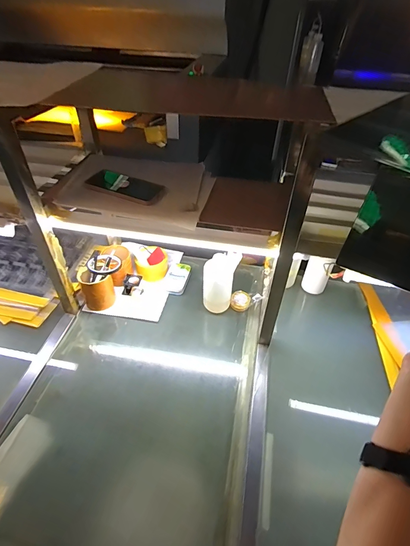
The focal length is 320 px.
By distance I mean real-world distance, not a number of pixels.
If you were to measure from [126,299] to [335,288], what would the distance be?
1.968ft

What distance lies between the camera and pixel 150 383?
2.376 ft

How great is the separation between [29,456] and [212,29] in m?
2.472

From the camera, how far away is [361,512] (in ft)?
1.062

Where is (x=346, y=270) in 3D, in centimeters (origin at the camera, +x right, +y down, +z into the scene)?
(26.9, -0.5, 60.1)

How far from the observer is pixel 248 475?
58.1cm

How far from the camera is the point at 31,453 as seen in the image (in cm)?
62.6

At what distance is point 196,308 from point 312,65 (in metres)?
1.718

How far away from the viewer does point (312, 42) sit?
5.821 feet

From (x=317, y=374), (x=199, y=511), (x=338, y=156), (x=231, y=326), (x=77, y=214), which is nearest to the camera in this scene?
(x=199, y=511)

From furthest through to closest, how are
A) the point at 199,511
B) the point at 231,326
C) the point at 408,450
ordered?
the point at 231,326 → the point at 199,511 → the point at 408,450

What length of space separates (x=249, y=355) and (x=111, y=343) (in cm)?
34.4

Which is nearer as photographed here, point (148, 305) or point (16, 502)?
point (16, 502)

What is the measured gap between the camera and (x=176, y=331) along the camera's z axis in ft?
2.702

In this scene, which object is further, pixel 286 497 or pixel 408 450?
pixel 286 497

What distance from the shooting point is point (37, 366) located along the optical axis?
741 mm

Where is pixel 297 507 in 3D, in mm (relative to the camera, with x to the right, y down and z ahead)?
(204, 517, 698)

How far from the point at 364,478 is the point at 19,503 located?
23.23 inches

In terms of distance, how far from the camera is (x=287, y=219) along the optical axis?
0.543 metres

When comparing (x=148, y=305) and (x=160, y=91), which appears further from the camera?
(x=160, y=91)

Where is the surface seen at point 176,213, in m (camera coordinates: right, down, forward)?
(-0.058, -0.120, 0.640)

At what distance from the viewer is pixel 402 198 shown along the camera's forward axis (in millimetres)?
1740

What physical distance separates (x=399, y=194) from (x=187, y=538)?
1.869m
